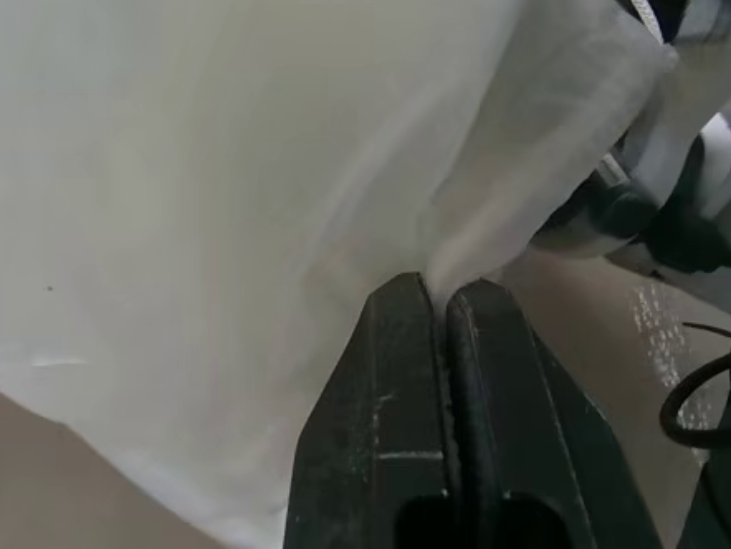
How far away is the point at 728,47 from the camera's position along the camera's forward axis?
0.145m

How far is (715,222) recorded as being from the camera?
198 millimetres

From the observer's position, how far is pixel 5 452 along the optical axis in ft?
0.622

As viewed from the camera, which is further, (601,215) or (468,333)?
(601,215)

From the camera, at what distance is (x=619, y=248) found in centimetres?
19.7

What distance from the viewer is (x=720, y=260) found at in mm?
200

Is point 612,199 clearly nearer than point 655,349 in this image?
Yes

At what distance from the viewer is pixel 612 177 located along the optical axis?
0.170 metres

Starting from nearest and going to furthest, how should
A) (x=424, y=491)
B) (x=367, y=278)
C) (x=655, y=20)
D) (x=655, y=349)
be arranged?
(x=424, y=491) < (x=367, y=278) < (x=655, y=20) < (x=655, y=349)

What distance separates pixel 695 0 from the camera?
0.137 meters

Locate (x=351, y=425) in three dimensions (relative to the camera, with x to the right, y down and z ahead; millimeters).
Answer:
(-1, 15, 65)

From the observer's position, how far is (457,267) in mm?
85

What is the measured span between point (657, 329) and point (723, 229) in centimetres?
11.5

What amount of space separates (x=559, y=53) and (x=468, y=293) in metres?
0.041

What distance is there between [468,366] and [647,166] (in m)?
0.123

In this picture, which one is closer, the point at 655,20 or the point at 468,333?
the point at 468,333

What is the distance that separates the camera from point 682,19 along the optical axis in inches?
5.55

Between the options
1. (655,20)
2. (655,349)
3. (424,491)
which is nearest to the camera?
(424,491)

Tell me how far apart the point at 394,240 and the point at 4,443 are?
0.513 ft

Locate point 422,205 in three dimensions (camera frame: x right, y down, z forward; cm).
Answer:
(0.8, -1.0, 9.0)

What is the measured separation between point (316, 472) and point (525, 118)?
0.058 meters

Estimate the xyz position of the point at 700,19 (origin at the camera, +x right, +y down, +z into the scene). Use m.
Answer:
(0.074, -0.056, 0.140)
